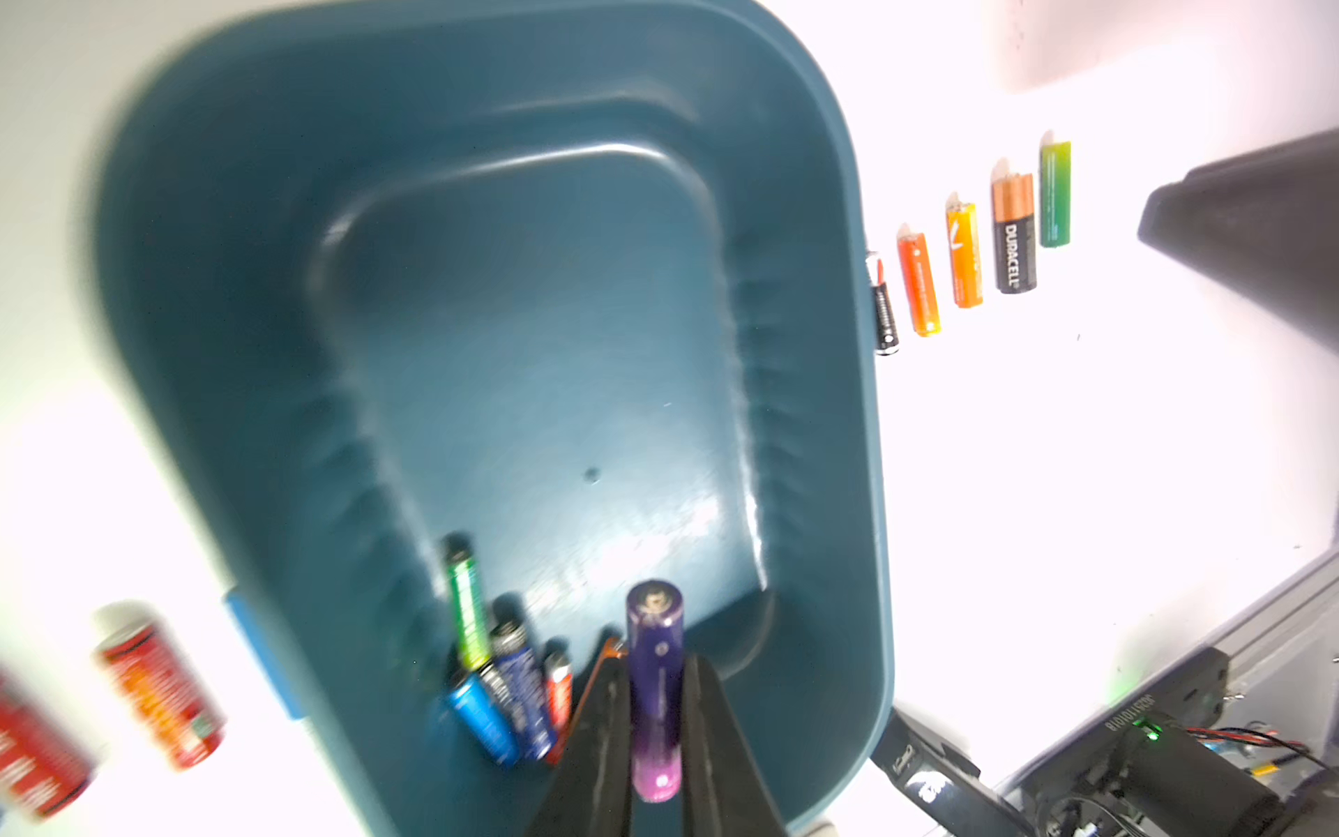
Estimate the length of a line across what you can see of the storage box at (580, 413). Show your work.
Actual span ≈ 16.8 cm
Endpoints: (165, 439), (876, 396)
Span in pixels = √((876 - 165)² + (439 - 396)²) = 712 px
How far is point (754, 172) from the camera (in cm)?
15.0
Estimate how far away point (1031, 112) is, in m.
0.208
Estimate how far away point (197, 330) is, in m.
0.100
